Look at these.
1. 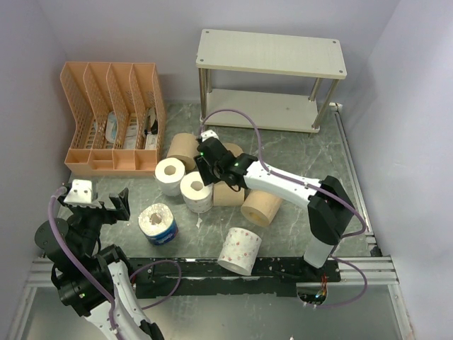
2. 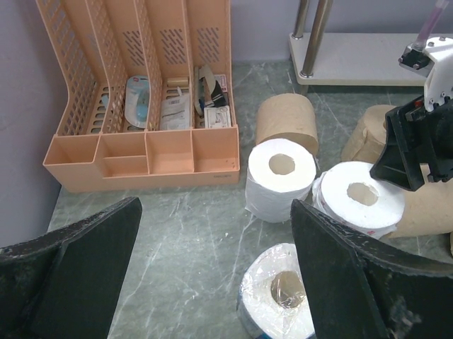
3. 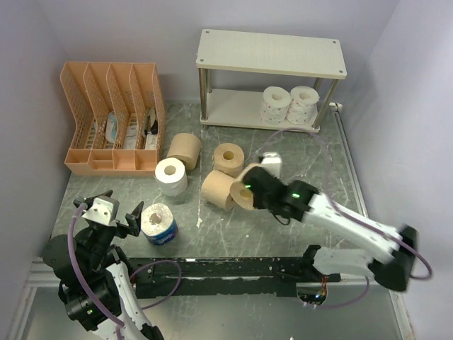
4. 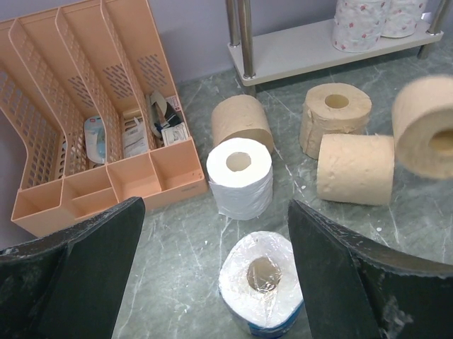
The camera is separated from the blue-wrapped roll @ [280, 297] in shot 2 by 0.312m.
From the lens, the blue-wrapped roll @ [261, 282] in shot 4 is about 0.319m away.
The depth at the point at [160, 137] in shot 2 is 0.501m.
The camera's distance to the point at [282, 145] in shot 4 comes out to 0.593m.
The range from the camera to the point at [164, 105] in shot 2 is 0.644m.
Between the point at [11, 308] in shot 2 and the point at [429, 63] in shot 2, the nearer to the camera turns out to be the point at [11, 308] in shot 2.
